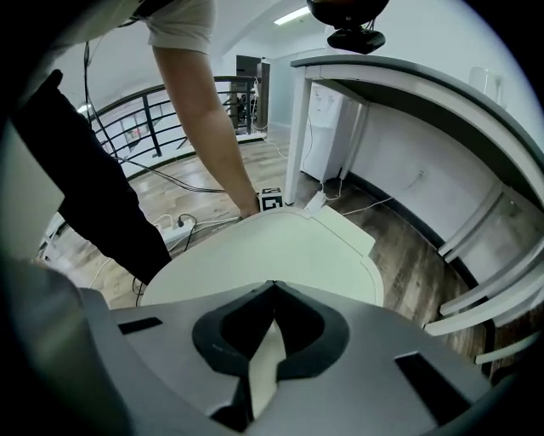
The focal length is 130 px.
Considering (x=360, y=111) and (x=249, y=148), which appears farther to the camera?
(x=249, y=148)

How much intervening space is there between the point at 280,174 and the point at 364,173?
761 millimetres

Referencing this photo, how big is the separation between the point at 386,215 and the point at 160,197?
1.849 meters

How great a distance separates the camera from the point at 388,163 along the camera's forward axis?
2.501 feet

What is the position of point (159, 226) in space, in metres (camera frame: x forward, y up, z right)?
(0.623, -0.044, -0.696)

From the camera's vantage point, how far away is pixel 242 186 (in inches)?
11.89

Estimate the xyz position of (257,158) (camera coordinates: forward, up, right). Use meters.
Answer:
(1.390, 0.692, -0.186)

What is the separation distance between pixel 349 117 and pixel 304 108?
1.885ft

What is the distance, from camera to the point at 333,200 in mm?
892

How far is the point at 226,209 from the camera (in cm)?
78.9

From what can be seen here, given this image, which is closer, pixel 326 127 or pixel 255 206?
pixel 255 206

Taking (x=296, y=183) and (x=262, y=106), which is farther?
(x=262, y=106)

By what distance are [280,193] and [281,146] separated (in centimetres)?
178.9

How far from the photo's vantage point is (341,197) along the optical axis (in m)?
0.923

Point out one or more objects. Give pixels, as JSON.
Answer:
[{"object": "lid", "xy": [280, 248]}]

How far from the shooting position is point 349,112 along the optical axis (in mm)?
681

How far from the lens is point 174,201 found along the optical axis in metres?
0.831

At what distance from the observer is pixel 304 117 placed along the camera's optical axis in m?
0.475
